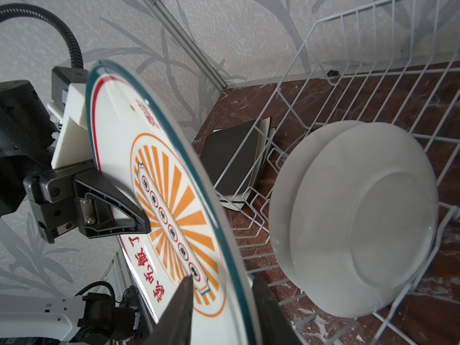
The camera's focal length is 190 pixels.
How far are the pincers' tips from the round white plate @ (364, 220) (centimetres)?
roughly 15.5 cm

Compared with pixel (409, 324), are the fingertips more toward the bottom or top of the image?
top

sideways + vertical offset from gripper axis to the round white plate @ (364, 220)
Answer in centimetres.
13.2 cm to the right / 2.7 cm down

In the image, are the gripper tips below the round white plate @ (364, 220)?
yes

